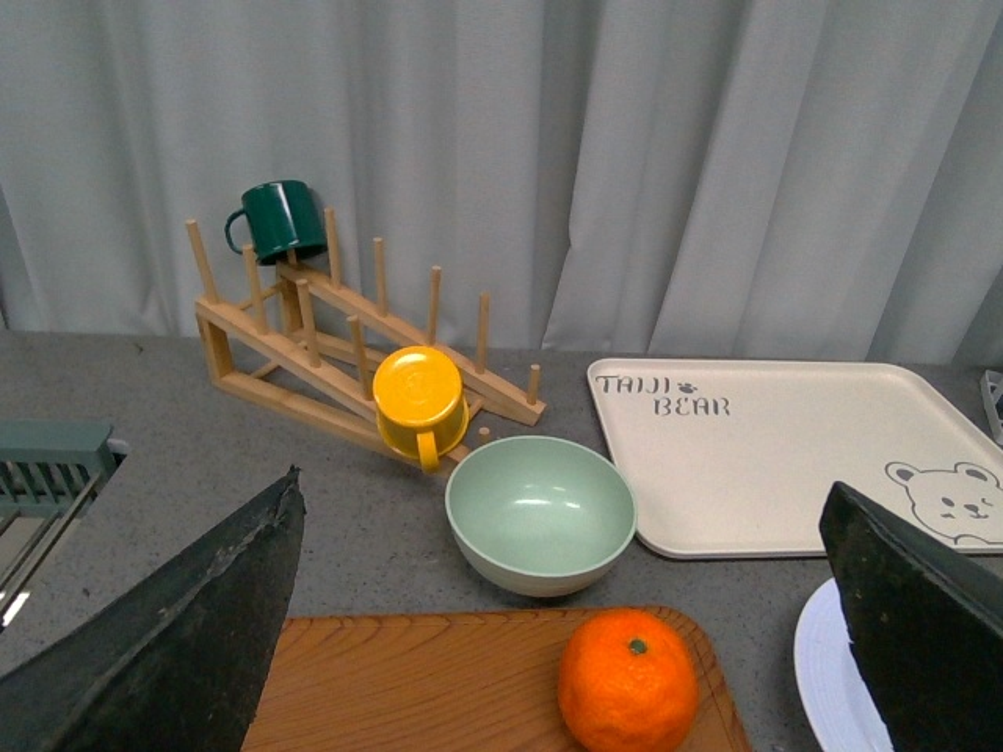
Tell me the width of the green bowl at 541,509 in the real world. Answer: Best guess: 13.2 cm.
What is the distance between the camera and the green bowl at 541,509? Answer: Roughly 49.9 cm from the viewpoint.
